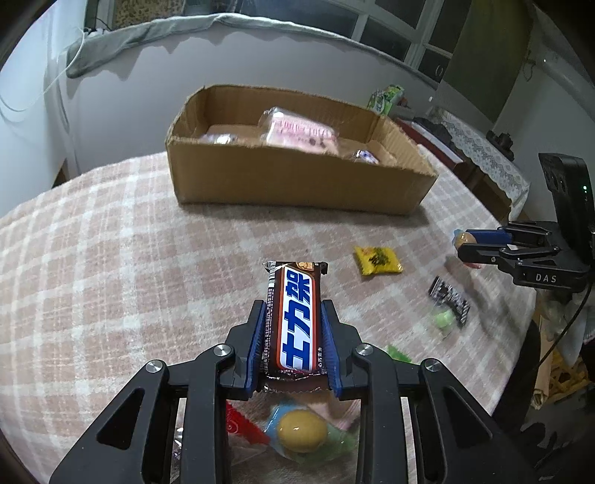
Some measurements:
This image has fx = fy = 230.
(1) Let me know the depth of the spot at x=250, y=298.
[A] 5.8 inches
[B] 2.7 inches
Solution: A
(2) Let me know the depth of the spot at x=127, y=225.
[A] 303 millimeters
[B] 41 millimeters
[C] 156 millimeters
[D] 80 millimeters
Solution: C
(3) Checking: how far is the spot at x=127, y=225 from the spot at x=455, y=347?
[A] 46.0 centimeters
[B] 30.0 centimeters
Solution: B
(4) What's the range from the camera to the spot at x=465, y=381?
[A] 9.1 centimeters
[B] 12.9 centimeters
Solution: B
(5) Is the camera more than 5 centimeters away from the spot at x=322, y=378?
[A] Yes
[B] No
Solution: A
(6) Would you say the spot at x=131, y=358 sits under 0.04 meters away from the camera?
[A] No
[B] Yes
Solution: A
